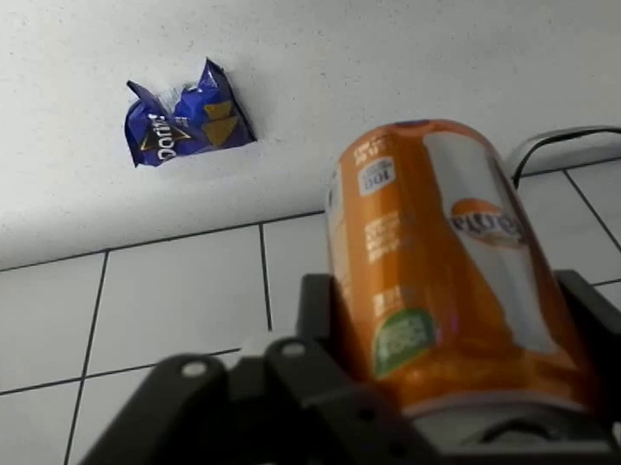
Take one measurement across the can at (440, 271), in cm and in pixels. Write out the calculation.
Real size ≈ 4.9 cm
Edge pixels: (336, 289), (543, 254)
Size in pixels = √((543 − 336)² + (289 − 254)²) = 210 px
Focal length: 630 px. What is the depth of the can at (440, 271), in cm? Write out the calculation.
Distance = focal length × real size ÷ size in pixels = 630 × 4.9 ÷ 210 = 14.7 cm
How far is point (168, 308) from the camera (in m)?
0.731
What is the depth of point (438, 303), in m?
0.128
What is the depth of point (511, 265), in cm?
13.7
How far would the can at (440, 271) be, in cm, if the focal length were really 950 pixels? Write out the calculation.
Distance = focal length × real size ÷ size in pixels = 950 × 4.9 ÷ 210 = 22.2 cm
